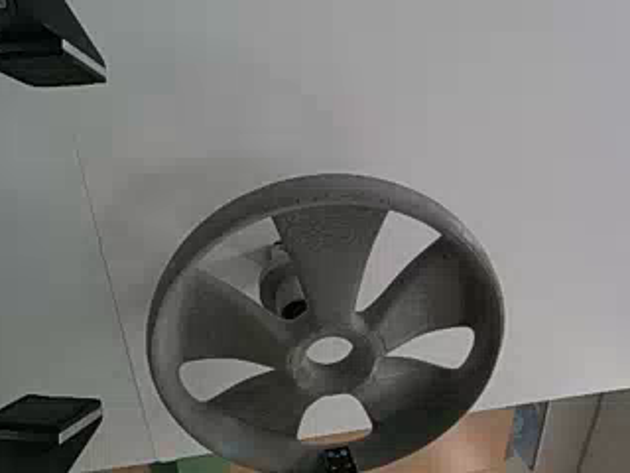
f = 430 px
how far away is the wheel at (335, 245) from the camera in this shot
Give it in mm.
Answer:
311 mm
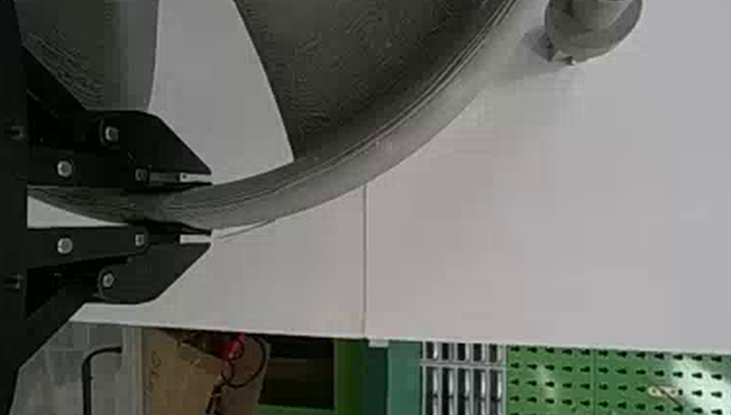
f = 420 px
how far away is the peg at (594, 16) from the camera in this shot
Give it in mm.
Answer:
302 mm
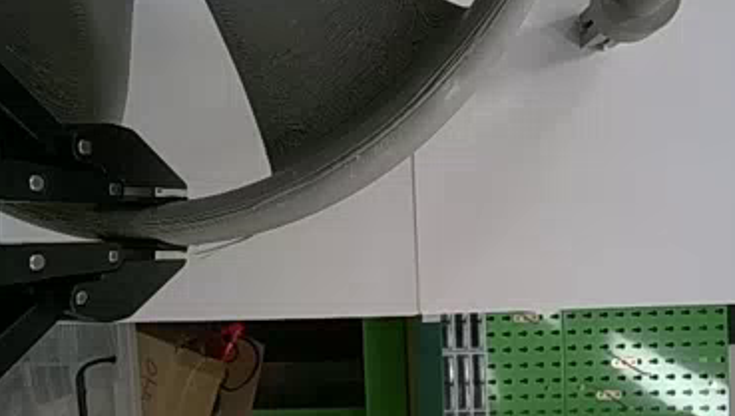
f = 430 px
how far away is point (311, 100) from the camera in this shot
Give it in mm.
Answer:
146 mm
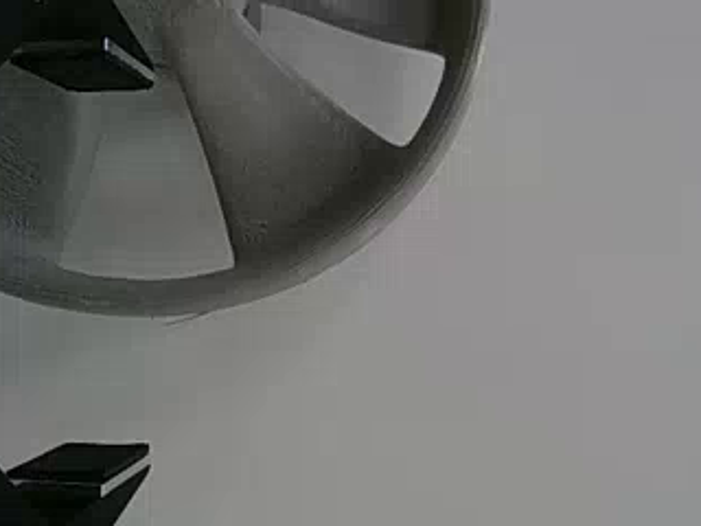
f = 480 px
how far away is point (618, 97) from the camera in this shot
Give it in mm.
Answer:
271 mm
